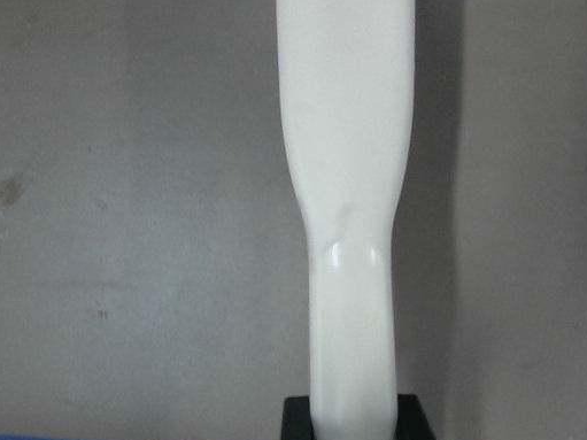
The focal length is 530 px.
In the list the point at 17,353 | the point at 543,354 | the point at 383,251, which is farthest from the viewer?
the point at 17,353

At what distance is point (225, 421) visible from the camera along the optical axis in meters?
0.238

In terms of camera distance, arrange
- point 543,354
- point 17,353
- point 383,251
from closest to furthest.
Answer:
point 383,251 < point 543,354 < point 17,353

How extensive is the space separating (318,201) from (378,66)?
0.039 meters

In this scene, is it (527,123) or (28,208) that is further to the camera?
(28,208)

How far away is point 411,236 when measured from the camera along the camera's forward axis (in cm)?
23.0

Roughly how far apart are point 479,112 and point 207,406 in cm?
17.6

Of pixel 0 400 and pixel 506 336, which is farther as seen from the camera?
pixel 0 400

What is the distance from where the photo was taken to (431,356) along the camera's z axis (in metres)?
0.229

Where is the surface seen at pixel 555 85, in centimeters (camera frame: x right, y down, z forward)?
(11.1, -5.7, 22.5)

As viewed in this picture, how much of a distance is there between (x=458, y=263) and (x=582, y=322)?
0.058 m

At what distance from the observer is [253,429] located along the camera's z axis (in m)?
0.237

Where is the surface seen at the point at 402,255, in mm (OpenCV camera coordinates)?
(47, 15, 230)

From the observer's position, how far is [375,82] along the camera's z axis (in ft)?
0.467

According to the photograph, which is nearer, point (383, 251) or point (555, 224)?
point (383, 251)

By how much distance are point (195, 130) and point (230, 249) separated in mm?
55

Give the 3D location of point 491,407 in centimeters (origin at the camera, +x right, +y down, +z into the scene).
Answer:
(8.6, 8.1, 22.7)

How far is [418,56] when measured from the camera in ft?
0.757

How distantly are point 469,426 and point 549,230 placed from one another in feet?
0.301

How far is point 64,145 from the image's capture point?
0.246m

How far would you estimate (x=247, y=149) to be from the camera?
0.238 m

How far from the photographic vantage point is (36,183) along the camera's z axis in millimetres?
247

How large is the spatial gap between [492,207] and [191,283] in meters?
0.136
